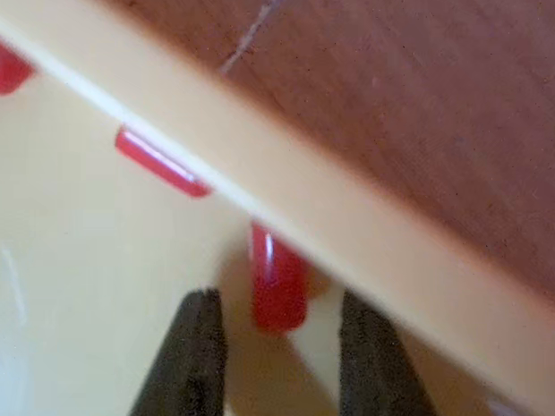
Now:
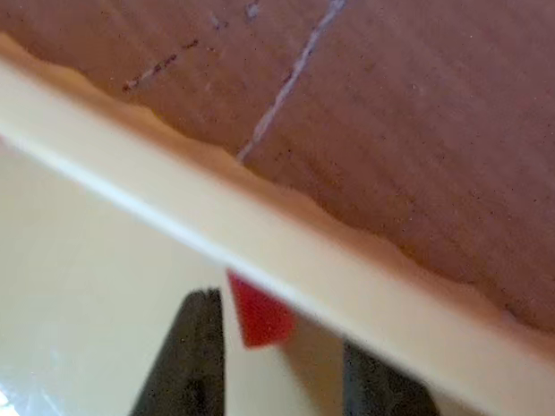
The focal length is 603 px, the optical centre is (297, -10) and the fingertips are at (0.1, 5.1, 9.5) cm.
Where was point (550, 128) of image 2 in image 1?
[504, 135]
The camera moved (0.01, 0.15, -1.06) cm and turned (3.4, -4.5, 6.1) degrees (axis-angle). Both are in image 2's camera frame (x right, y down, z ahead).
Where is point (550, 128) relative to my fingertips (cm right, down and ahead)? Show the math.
Match in image 1: (504, 135)
Lens distortion: small
Corrected for the turn = (504, 135) rotated by (-3.4, 4.5, -6.1) degrees = (579, 152)
Shift in x = 579 - 550 = 29 px
Pixels from centre = 579 - 297 = 282 px
Depth = (focal length · move right - pixels from centre · move ahead) / shift = (603 · 0.01 - 282 · (-1.06)) / 29 = (6.03 - (-298.92)) / 29 = 304.95 / 29 = 10.5 cm
Right of the camera ≈ 4.4 cm
Down from the camera ≈ 2.2 cm
Offset = (right, down, depth) - fingertips = (4.4, 2.2, 10.5) - (0.1, 5.1, 9.5) = (4.3, -2.9, 1.0) cm
Between the fingers? no
